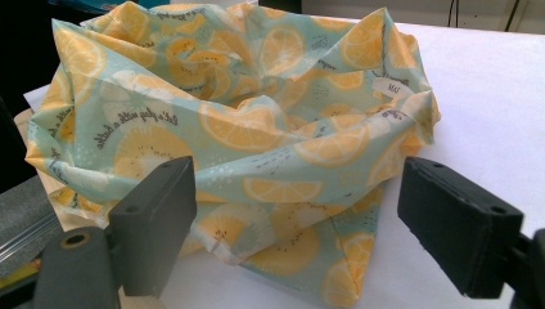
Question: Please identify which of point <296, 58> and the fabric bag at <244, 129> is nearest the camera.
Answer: the fabric bag at <244, 129>

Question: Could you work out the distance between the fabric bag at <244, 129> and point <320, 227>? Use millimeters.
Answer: about 81mm

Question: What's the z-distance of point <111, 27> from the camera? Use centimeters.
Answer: about 24.3cm

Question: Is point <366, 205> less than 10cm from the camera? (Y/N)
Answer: N

